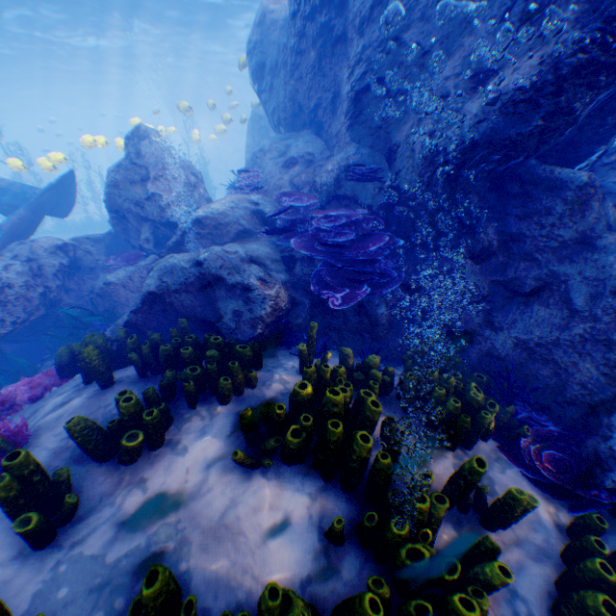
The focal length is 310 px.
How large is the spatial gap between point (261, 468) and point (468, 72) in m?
5.86

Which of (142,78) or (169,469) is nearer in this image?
(169,469)

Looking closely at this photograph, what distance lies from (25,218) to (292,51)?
30.7 feet

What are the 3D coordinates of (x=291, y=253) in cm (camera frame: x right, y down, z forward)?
(-35, -113, 639)

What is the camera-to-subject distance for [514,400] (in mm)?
3457

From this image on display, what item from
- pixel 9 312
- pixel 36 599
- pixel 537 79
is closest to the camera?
pixel 36 599

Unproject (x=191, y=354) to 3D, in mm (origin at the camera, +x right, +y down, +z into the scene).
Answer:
(-1404, 560, 3697)

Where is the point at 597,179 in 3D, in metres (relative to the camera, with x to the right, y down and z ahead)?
(5.15, -2.29, 5.48)

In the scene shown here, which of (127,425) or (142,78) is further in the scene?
(142,78)

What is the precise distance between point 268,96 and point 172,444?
10894 mm

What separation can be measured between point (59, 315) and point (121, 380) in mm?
5055

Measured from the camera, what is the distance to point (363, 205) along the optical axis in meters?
6.57

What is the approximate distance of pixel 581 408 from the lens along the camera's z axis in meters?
3.86

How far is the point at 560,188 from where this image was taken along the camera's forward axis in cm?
434

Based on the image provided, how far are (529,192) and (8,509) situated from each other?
6688mm

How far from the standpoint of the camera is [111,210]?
896 cm

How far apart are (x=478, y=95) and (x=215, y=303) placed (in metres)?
4.76

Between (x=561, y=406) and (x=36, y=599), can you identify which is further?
(x=561, y=406)

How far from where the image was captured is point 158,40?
23750mm

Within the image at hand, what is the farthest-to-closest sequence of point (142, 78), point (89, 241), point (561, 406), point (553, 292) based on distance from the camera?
point (142, 78) > point (89, 241) > point (553, 292) > point (561, 406)

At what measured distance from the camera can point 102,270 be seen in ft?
30.4

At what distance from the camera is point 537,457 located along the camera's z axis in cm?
330

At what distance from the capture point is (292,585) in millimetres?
2230
